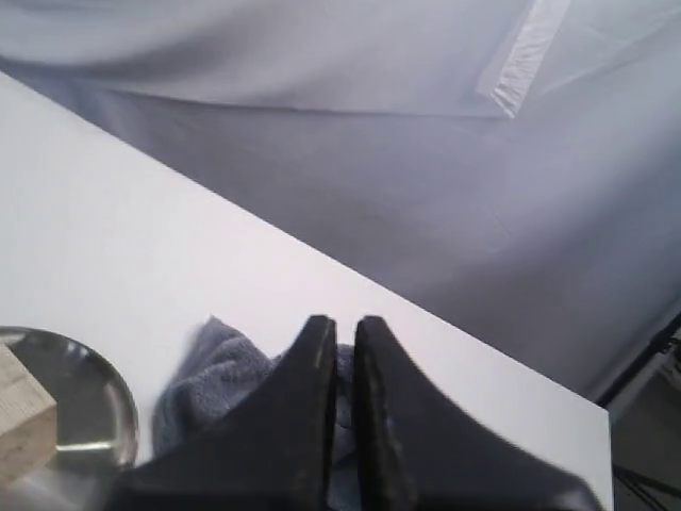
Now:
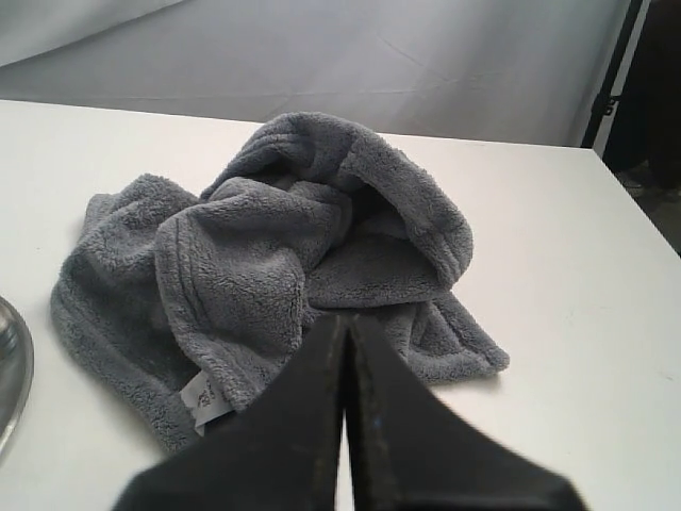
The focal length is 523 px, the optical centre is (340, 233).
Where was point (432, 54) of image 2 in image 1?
[525, 234]
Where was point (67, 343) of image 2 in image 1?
[156, 448]
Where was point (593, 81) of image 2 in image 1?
[663, 314]
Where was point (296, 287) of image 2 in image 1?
hidden
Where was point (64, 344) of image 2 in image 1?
[154, 446]
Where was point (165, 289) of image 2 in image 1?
hidden
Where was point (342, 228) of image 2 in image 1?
[354, 449]
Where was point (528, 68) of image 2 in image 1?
[606, 279]
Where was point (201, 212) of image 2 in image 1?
hidden
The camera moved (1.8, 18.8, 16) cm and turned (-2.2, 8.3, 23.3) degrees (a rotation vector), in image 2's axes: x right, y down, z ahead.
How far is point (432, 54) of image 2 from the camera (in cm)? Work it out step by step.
Same point in image 1: (525, 234)
Lens distortion: small
With the camera's turn undone = (525, 234) rotated by (2.2, -8.3, -23.3) degrees = (428, 159)
Parallax in y = 159 - 54 = 105 px
Pixels from centre = 159 - 233 = -74 px
Depth = (focal length * move down - pixels from centre * move ahead) / parallax = (523 * 18.8 - (-74) * 16) / 105 = (9832.4 - (-1184)) / 105 = 11016.4 / 105 = 104.9 cm
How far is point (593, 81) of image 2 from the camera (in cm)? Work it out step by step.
Same point in image 1: (663, 314)
Lens distortion: small
With the camera's turn undone = (663, 314) rotated by (2.2, -8.3, -23.3) degrees = (569, 179)
Parallax in y = 179 - 81 = 98 px
Pixels from centre = 179 - 233 = -54 px
Depth = (focal length * move down - pixels from centre * move ahead) / parallax = (523 * 18.8 - (-54) * 16) / 98 = (9832.4 - (-864)) / 98 = 10696.4 / 98 = 109.1 cm
